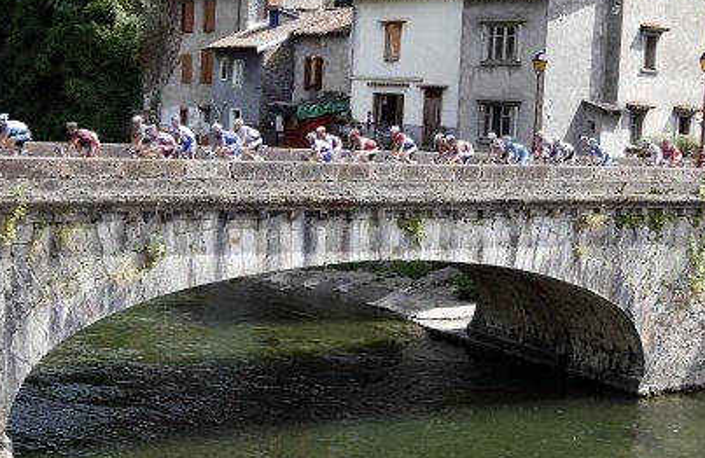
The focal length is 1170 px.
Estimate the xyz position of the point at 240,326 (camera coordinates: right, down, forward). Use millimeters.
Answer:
(-3413, 2958, 35783)

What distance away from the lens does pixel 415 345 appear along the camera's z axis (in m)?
35.0

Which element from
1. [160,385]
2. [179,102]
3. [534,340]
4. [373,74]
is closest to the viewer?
[160,385]

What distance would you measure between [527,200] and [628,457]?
19.6 feet

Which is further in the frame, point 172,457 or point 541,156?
point 541,156

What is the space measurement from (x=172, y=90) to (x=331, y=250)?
3710 cm

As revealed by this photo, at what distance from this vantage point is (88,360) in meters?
29.6

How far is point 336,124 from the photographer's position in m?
50.5

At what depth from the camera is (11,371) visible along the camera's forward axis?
19.7 metres

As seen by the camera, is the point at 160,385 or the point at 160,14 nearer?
the point at 160,385

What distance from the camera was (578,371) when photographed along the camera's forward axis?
31.4 meters

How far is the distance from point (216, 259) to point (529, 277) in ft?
33.9

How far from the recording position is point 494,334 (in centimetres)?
3446

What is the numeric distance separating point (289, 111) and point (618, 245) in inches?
1043

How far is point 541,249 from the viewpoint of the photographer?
26.8 metres

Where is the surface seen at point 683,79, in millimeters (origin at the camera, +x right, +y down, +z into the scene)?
(13016, -5889, 45978)

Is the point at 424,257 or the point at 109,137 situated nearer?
the point at 424,257

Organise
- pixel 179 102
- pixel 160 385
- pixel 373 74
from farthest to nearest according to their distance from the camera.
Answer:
pixel 179 102
pixel 373 74
pixel 160 385

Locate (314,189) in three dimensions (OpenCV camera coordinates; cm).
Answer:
(-75, -77, 2287)

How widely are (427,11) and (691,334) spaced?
789 inches

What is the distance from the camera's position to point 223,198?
21.6 m

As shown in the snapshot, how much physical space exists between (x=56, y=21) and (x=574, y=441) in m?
43.3

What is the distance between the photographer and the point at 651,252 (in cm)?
2897
